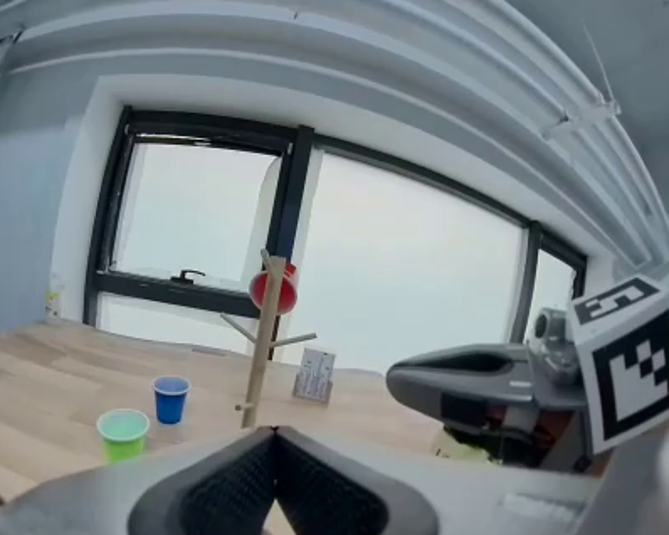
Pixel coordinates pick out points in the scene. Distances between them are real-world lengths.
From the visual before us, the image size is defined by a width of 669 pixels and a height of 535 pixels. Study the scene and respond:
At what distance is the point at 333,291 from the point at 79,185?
128.0 cm

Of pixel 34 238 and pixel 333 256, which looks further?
pixel 333 256

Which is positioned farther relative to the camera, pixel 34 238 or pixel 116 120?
pixel 116 120

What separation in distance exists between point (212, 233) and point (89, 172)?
2.102ft

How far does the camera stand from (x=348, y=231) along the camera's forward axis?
1.324 meters

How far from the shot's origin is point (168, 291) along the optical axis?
3.281ft

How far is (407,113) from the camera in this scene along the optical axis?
3.467 ft

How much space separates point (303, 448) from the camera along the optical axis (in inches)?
3.16

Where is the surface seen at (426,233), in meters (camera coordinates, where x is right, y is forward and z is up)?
(0.515, 1.457, 0.196)

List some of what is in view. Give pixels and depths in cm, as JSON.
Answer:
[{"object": "tree", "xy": [258, 350], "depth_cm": 32.1}]

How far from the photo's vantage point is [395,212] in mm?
1403

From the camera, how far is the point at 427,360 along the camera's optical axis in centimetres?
19.6

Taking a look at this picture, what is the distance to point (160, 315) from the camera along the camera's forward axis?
1.009 metres

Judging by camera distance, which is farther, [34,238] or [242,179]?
[242,179]

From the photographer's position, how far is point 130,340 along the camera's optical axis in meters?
0.661

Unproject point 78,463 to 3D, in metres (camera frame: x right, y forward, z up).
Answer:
(-0.343, 0.173, -0.274)

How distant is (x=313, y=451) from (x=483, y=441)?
147 mm

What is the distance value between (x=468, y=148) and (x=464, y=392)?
1294 mm
